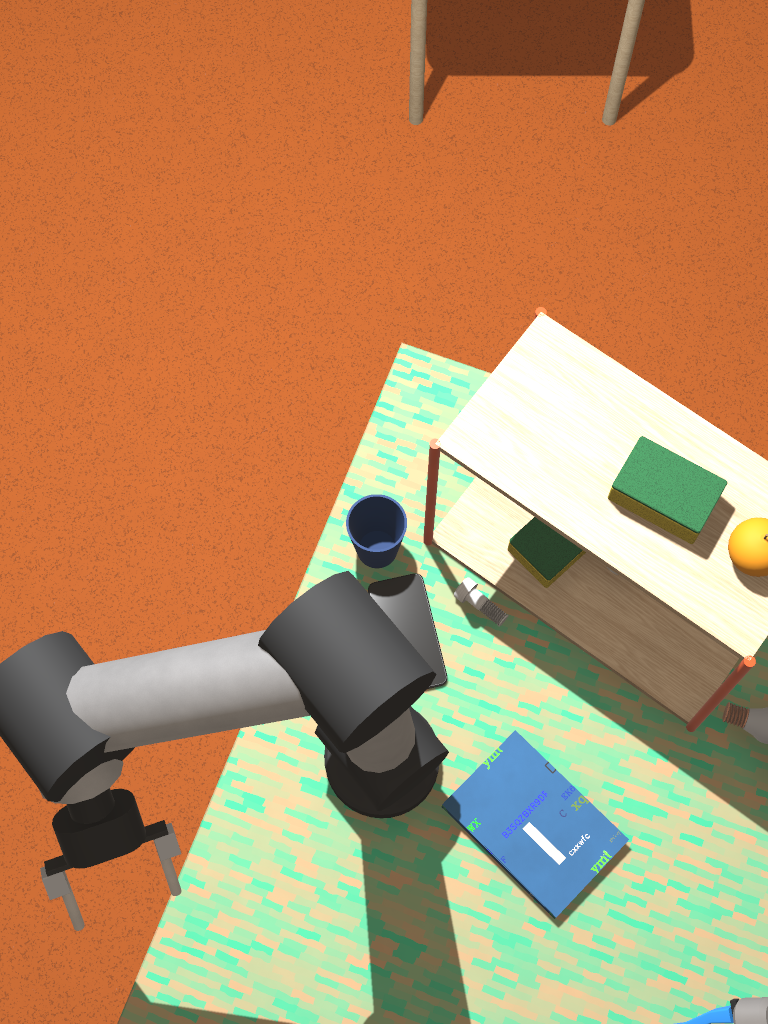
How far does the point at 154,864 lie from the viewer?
253.8cm

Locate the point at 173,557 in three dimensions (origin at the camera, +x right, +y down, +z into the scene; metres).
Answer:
(-0.372, 0.080, 2.719)

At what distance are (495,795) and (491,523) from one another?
348 mm

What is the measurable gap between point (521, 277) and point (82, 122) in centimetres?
92.0

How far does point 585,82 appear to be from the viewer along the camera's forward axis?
3054 mm

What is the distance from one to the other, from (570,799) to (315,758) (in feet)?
1.02

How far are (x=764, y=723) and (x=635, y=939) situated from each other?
299 mm

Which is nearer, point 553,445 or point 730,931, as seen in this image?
point 553,445

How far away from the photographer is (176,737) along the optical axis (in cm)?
135.8

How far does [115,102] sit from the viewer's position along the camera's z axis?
3041 millimetres

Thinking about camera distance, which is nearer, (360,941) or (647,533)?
(647,533)

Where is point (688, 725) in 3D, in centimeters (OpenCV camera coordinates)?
(37.1, 26.0, 187.3)

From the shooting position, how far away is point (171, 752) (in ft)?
8.54

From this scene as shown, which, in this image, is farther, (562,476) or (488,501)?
(488,501)

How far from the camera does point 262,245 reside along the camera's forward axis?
9.618 ft

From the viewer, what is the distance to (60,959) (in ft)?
8.16

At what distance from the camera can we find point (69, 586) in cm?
270.2
